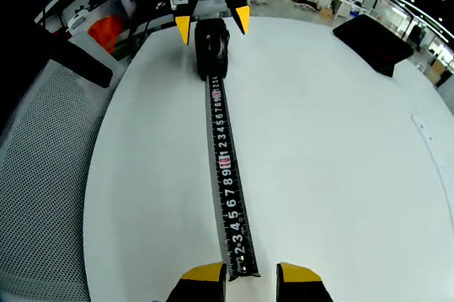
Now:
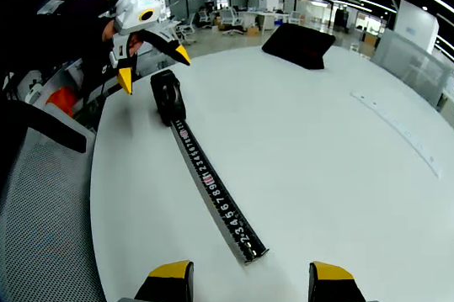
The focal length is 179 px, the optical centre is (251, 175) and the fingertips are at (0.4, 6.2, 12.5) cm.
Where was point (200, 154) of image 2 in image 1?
[226, 126]
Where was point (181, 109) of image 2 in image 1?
[223, 65]
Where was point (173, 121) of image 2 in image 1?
[209, 76]
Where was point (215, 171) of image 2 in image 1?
[235, 153]
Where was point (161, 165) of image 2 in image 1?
[180, 123]
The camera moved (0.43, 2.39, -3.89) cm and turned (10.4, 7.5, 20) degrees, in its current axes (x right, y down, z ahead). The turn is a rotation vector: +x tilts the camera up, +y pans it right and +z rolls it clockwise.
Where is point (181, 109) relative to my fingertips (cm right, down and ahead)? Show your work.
Same point in image 1: (223, 65)
Lens distortion: too large to triangulate
Depth by eye ≈ 27.1 cm
Right of the camera ≈ -11.9 cm
Down from the camera ≈ -11.1 cm
Offset = (right, down, depth) - fingertips = (-11.9, -11.1, 27.1) - (0.4, 6.2, 12.5) = (-12.3, -17.3, 14.6) cm
Between the fingers? no
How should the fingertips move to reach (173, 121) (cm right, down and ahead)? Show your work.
Same point in image 1: (209, 76)
Lens distortion: too large to triangulate
Depth by eye ≈ 27.2 cm
Right of the camera ≈ -13.3 cm
Down from the camera ≈ -9.1 cm
Offset = (right, down, depth) - fingertips = (-13.3, -9.1, 27.2) - (0.4, 6.2, 12.5) = (-13.7, -15.3, 14.7) cm
Between the fingers? no
